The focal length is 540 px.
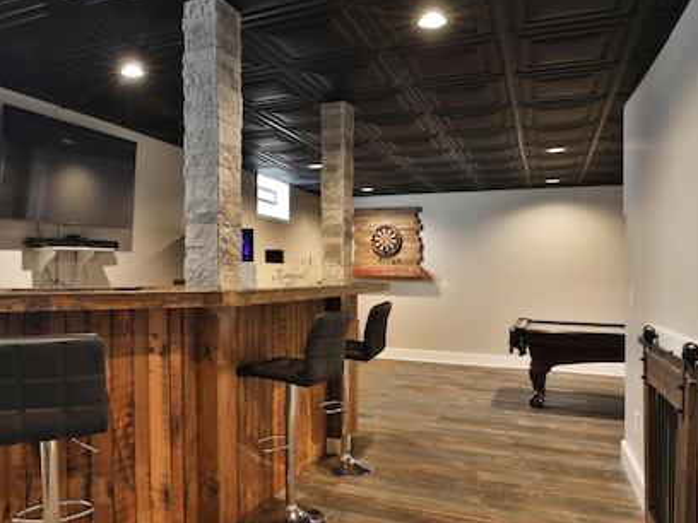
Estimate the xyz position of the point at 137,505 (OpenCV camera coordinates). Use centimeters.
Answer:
(-91, 105, 221)

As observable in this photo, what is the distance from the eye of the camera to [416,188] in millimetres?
7900

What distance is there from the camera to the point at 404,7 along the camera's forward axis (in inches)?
106

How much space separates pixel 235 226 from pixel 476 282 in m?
5.86

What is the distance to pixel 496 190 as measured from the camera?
26.2 ft

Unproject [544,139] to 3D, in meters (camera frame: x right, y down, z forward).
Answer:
(1.81, -1.14, 5.26)

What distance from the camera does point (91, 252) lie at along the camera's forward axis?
13.7ft

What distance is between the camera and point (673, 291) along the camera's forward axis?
8.67 feet

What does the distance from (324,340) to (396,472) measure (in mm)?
1500

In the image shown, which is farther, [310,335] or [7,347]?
[310,335]

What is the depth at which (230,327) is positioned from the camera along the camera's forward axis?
2457mm

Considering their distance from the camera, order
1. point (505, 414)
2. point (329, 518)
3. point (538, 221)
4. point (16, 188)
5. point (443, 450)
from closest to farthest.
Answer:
point (329, 518) < point (16, 188) < point (443, 450) < point (505, 414) < point (538, 221)

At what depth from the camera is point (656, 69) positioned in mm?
3132

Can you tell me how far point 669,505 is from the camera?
8.04 feet

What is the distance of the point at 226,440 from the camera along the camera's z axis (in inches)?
95.6

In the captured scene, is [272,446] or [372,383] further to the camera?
[372,383]

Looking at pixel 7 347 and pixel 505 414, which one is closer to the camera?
pixel 7 347

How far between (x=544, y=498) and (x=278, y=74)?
3.08 metres

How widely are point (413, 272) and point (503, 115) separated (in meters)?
4.00

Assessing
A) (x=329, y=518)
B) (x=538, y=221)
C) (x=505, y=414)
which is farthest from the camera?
(x=538, y=221)

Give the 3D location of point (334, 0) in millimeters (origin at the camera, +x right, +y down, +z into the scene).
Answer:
(-79, -1243, 2598)

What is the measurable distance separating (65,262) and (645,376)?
12.9 feet

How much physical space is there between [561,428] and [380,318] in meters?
2.33
